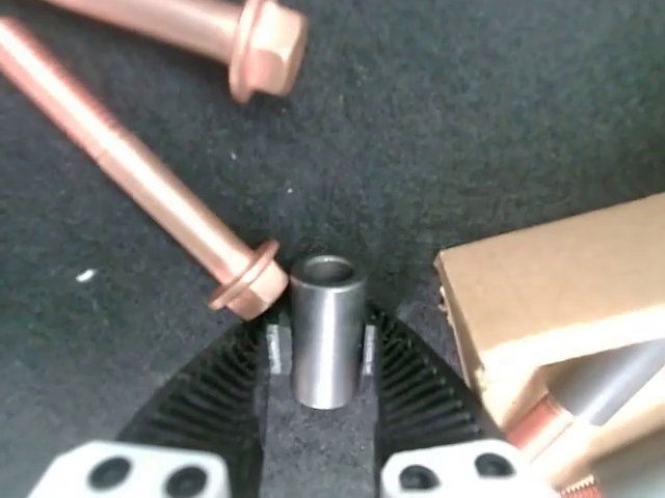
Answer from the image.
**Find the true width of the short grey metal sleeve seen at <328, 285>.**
0.017 m.

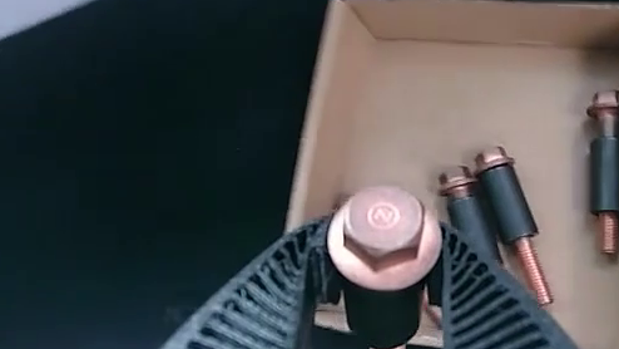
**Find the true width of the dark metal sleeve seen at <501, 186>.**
0.015 m.

